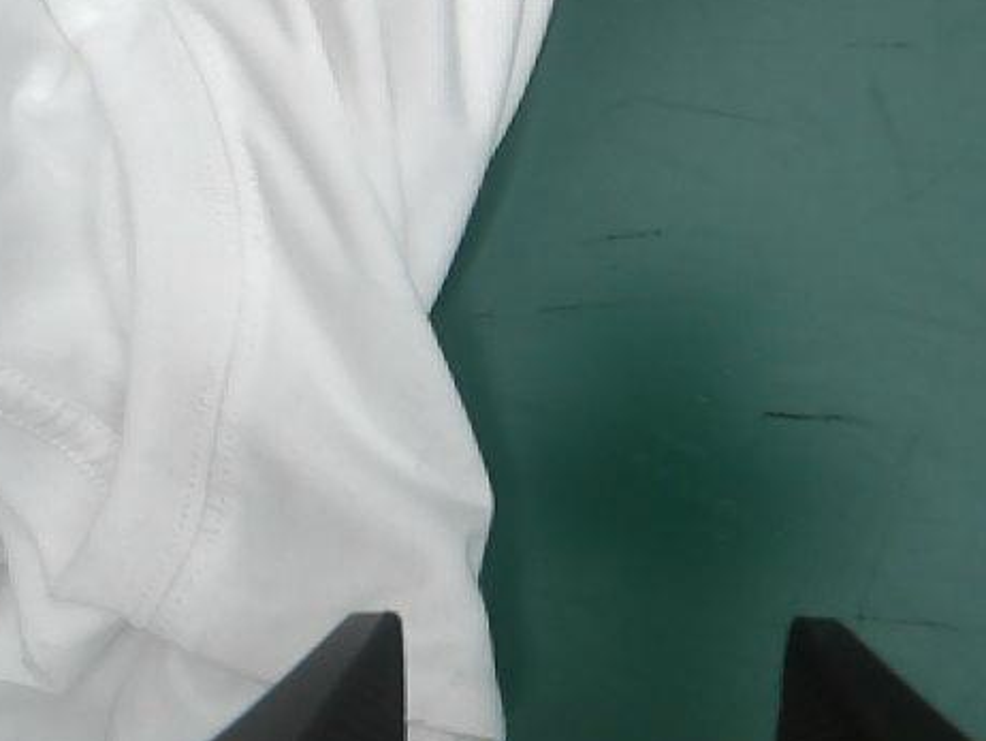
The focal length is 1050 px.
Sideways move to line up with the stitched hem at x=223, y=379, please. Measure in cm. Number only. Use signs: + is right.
-7.2
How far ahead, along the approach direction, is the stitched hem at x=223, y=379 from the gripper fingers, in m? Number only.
0.093
